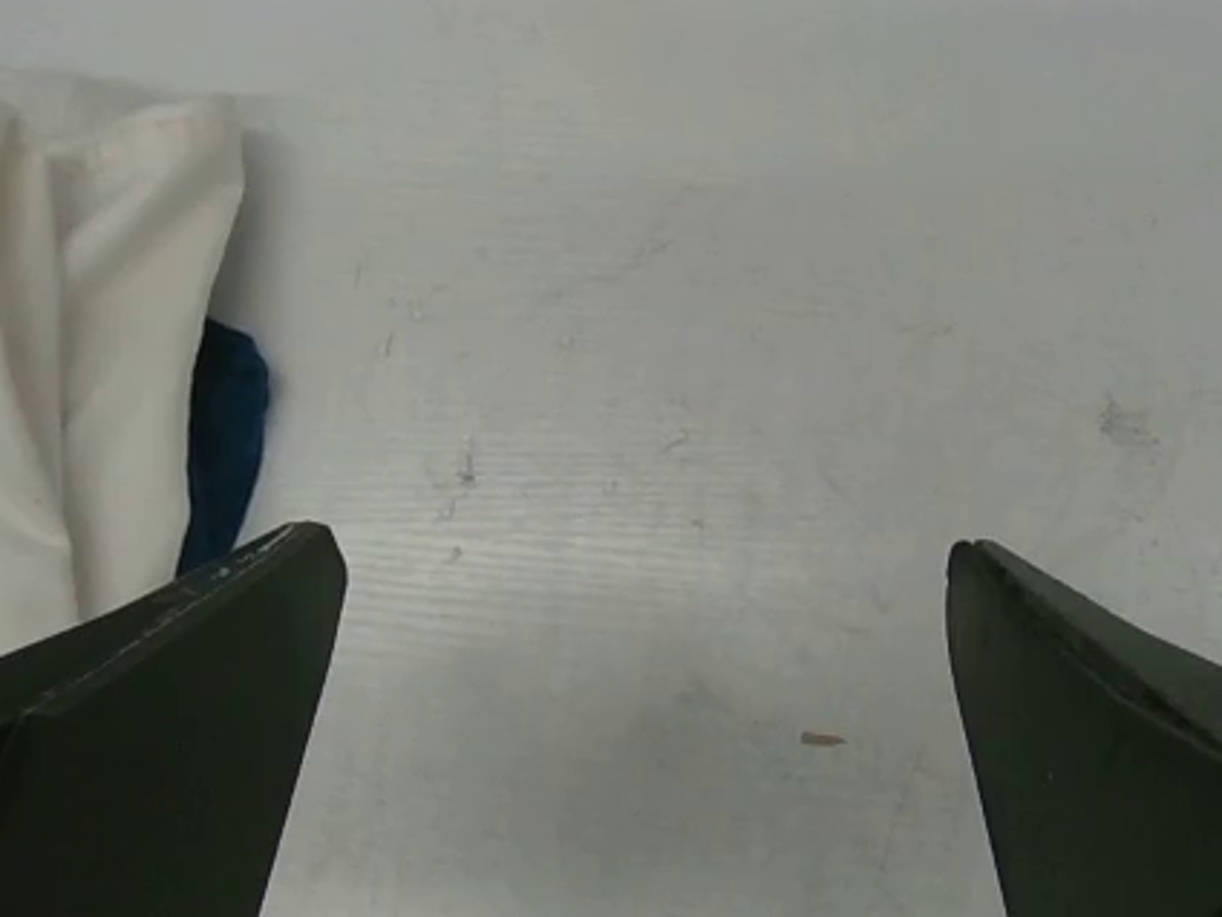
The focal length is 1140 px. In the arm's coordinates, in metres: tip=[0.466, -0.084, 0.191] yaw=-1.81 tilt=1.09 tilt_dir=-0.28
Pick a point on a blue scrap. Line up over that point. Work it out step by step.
Blue scrap: at (223, 433)
Where the gripper would land: (615, 613)
Gap right in the image ~ -0.107 m
Gap up in the image ~ 0.045 m
Image right, in the arm's axes = (cos(yaw), sin(yaw)) = (cos(-1.81), sin(-1.81)) = (-0.237, -0.972)
Image up, in the arm's axes = (-sin(yaw), cos(yaw)) = (0.972, -0.237)
Move = gap right * image right + gap up * image up = -0.107 * (-0.237, -0.972) + 0.045 * (0.972, -0.237) = (0.069, 0.093) m
Target = tip + move = (0.466, -0.084) + (0.069, 0.093) = (0.535, 0.009) m
Distance to move = sqrt(0.069**2 + 0.093**2) = 0.116 m
Lined up already (within 0.02 m)? 0.116 >= 0.02, so no
